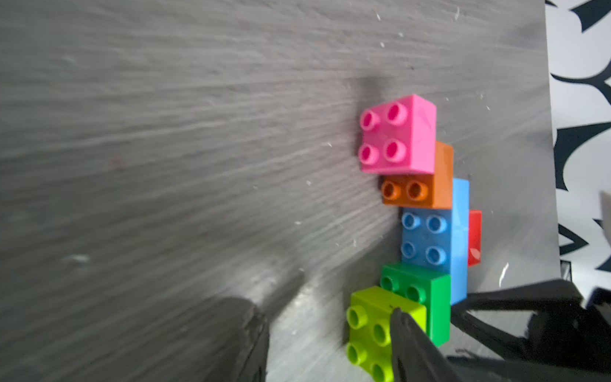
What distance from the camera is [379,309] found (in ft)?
0.356

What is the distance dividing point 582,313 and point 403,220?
0.119m

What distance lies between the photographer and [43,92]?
0.066 metres

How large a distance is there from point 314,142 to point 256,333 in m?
0.072

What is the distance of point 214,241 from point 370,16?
130mm

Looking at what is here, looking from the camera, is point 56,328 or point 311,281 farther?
point 311,281

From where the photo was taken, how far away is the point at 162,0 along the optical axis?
7.9 cm

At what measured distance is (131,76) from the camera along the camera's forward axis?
75 millimetres

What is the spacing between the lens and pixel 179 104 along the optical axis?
0.082 meters

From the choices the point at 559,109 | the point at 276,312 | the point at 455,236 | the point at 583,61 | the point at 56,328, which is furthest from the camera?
the point at 559,109

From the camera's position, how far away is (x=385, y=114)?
113 mm

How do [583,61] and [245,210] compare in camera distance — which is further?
[583,61]

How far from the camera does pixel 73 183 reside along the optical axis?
6.9 centimetres

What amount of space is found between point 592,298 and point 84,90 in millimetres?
258

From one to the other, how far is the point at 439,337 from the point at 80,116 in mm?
154

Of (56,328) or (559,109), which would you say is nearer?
(56,328)

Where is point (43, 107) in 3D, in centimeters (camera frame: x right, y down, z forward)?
(-6.3, -1.9, 6.6)

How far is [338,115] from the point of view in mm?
118

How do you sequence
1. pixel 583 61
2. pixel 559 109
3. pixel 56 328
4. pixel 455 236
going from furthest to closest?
1. pixel 559 109
2. pixel 583 61
3. pixel 455 236
4. pixel 56 328

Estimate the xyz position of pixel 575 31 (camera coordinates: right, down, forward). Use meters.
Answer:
(0.463, -0.257, 0.380)

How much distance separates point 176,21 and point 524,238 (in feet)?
1.312

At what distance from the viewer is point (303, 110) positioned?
0.350ft

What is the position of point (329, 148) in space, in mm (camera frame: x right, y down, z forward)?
(12, -19, 115)
